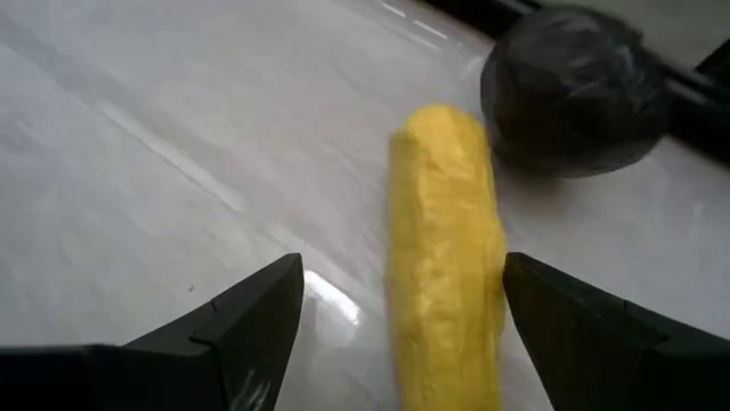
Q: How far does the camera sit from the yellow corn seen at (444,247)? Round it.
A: 4 inches
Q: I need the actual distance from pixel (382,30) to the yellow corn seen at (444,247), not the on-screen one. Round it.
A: 6 inches
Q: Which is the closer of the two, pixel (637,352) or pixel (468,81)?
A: pixel (637,352)
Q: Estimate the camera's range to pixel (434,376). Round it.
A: 4 inches
